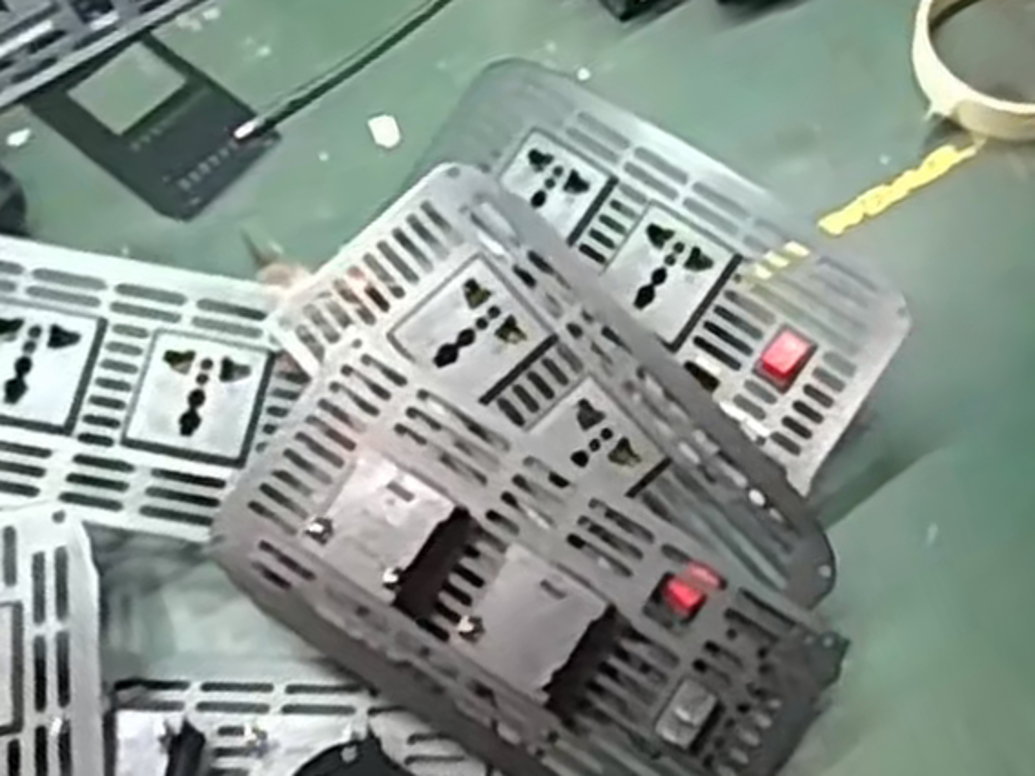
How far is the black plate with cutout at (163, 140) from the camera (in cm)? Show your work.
Edges: (43, 88), (203, 211)
Actual size ≈ 8.2 cm
Size in the image = √((203 - 43)² + (211 - 88)²) = 202 px
Focal length ≈ 1370 px
Distance from the camera = focal length × actual size / size in the image = 1370 × 8.2 / 202 = 55.6 cm
